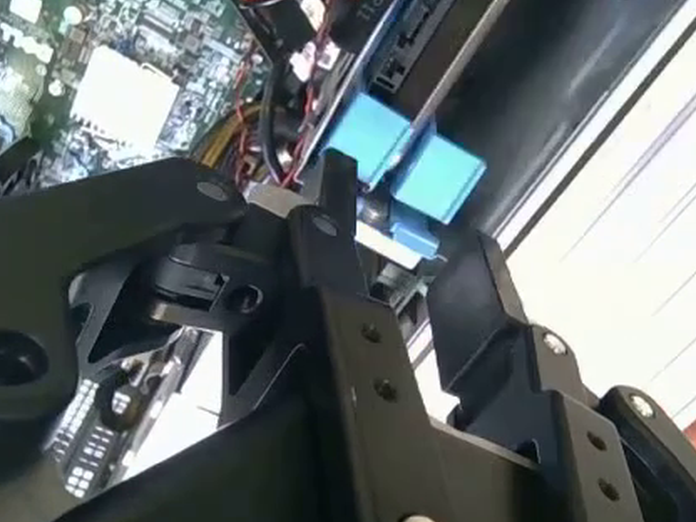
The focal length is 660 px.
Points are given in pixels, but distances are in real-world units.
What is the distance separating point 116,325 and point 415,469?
0.165 feet

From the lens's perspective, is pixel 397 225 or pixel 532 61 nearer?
pixel 397 225

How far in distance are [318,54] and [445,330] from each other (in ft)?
0.569

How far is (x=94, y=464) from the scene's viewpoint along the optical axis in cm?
43.5

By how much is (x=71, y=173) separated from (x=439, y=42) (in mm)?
255

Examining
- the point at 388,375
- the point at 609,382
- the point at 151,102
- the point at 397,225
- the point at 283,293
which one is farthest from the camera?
the point at 609,382

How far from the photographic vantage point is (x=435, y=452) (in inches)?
2.99

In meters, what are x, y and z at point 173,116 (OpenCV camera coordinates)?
(-0.093, -0.077, 0.357)

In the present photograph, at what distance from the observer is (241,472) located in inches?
2.80

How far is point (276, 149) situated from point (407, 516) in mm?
240

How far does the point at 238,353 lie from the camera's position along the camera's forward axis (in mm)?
109

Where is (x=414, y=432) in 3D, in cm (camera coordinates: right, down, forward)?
(0.8, 2.0, 7.7)

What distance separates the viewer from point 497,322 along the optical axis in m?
0.127

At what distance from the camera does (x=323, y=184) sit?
134 millimetres

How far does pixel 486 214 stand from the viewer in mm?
238

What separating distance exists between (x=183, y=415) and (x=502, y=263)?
176 millimetres

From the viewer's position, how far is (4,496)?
0.065 metres

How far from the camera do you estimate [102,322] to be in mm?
94

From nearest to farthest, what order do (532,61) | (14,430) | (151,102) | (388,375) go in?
(14,430) < (388,375) < (532,61) < (151,102)

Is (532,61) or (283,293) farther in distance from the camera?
(532,61)

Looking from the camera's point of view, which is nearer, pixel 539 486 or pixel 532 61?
pixel 539 486

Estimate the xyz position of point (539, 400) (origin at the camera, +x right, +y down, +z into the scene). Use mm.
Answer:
(30, 22, 101)
